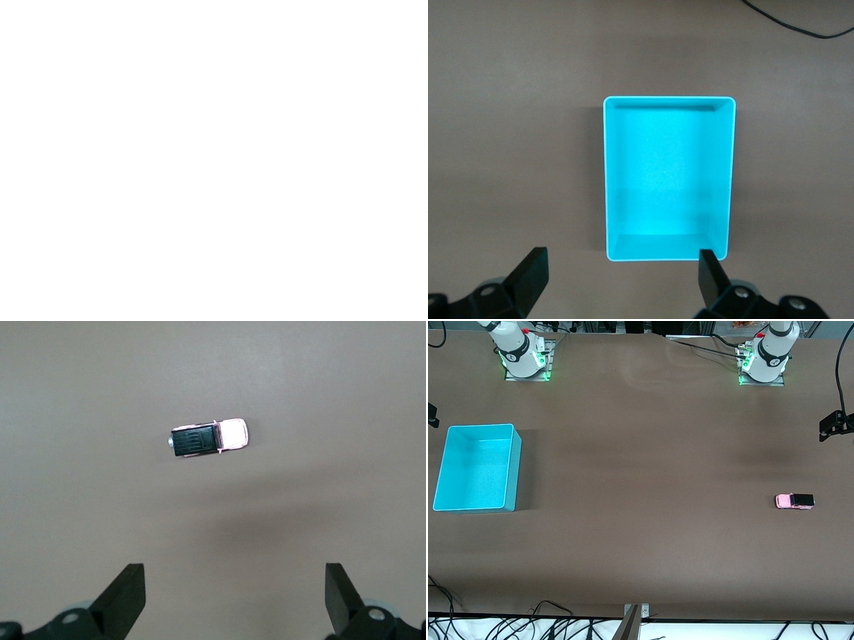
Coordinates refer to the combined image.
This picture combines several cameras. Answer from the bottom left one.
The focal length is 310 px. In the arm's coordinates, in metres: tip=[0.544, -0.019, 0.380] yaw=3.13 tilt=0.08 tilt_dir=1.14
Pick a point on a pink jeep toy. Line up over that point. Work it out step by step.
Pink jeep toy: pixel (210, 439)
Going straight down, the gripper lands at: (256, 454)
Offset right in the image: about -0.074 m
Offset up in the image: about 0.034 m
Image right, in the arm's axes = (cos(yaw), sin(yaw)) = (cos(3.13), sin(3.13)) = (-1.000, 0.012)
Image up, in the arm's axes = (-sin(yaw), cos(yaw)) = (-0.012, -1.000)
Move = offset right * image right + offset up * image up = -0.074 * (-1.000, 0.012) + 0.034 * (-0.012, -1.000) = (0.074, -0.035) m
Goal = tip + move = (0.544, -0.019) + (0.074, -0.035) = (0.618, -0.054) m
Distance to move = sqrt(0.074^2 + (-0.035)^2) = 0.082 m
Lined up to begin with (within 0.02 m)? 0.082 >= 0.02, so no
